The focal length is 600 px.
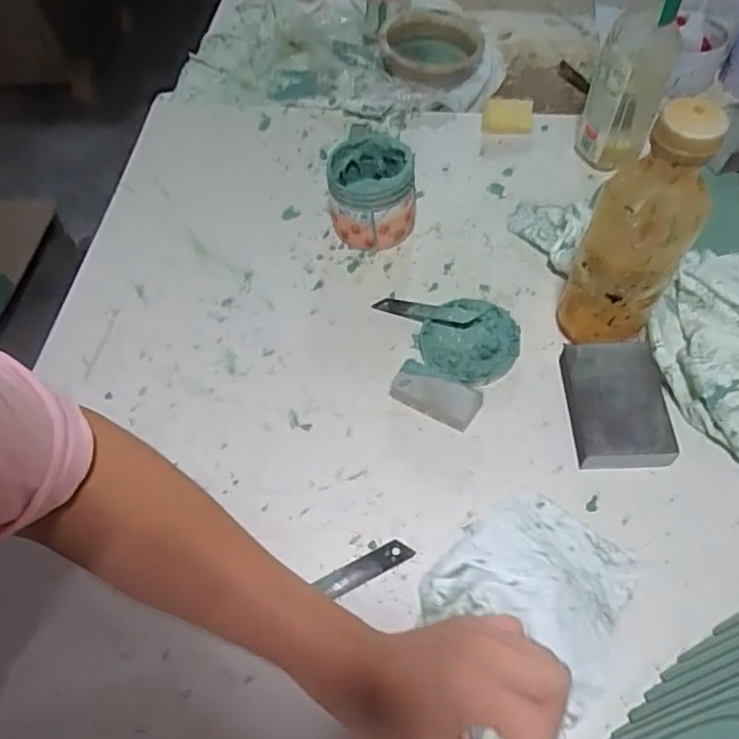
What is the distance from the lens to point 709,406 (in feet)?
1.473

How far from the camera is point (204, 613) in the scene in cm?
34.9

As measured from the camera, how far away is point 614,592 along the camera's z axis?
16.01 inches

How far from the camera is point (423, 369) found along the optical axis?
1.596 ft

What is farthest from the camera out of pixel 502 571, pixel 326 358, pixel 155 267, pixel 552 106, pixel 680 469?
pixel 552 106

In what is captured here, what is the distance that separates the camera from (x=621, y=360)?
47.6 centimetres

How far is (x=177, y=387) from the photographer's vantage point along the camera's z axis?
0.528m

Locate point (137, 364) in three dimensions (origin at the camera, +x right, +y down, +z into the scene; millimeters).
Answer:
(-208, -4, 543)

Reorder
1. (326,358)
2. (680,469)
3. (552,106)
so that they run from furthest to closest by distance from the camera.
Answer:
(552,106) > (326,358) > (680,469)

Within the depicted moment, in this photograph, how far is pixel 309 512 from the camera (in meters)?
0.458

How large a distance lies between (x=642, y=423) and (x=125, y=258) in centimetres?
48.6

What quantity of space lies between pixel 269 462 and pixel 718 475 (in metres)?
0.346

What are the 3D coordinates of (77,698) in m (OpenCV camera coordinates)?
(-0.191, 0.215, 0.397)

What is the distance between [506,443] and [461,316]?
118mm

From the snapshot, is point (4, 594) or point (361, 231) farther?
point (361, 231)

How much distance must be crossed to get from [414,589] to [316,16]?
2.534 ft

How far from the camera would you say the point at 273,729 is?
383 mm

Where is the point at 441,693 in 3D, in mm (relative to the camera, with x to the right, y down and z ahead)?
(36, 165, 303)

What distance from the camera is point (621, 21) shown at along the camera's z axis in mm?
545

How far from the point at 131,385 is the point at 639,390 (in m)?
0.426

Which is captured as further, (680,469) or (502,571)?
(680,469)

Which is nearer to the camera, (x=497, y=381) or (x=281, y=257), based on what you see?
(x=497, y=381)

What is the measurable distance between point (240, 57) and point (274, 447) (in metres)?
0.579
